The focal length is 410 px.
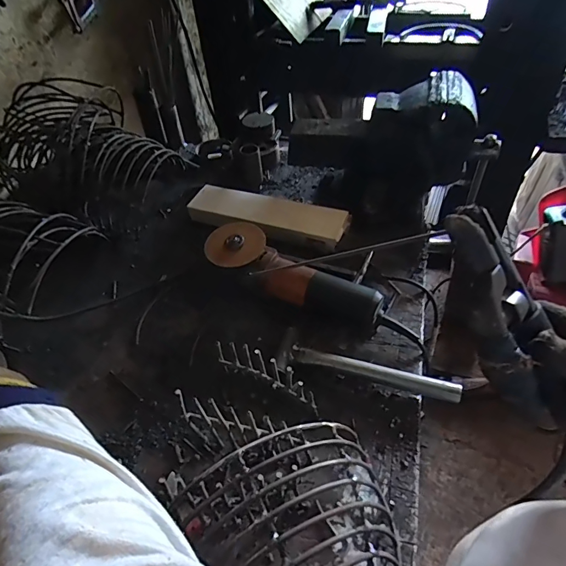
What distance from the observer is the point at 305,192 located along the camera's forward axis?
0.87 m

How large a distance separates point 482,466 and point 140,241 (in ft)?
4.05

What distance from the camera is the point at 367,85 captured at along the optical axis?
1413 millimetres

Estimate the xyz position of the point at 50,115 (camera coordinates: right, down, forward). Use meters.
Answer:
(-0.429, -0.308, 0.752)

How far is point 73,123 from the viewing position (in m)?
0.74

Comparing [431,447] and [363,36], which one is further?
[431,447]

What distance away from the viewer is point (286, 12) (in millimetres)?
1269

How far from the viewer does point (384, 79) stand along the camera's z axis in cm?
135.5

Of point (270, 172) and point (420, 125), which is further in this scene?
point (270, 172)

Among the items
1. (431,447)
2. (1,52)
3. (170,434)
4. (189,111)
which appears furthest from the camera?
(189,111)

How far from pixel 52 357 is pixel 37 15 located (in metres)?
0.85

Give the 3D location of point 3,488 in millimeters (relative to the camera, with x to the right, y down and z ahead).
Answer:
(-182, 134, 266)

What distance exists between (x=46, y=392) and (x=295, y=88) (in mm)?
1462

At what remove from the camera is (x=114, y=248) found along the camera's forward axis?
2.595ft

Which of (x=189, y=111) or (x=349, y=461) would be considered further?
(x=189, y=111)

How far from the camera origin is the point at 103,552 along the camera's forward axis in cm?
23.1

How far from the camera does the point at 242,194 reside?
79.9 centimetres

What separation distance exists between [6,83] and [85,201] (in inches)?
16.41

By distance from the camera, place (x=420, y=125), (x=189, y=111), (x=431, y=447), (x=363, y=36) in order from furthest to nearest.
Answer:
(x=189, y=111) > (x=431, y=447) > (x=363, y=36) > (x=420, y=125)

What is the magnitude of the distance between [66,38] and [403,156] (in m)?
0.92

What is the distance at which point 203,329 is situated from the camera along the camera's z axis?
0.65m

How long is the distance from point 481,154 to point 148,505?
748mm

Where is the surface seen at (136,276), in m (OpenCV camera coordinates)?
(-0.261, -0.012, 0.727)
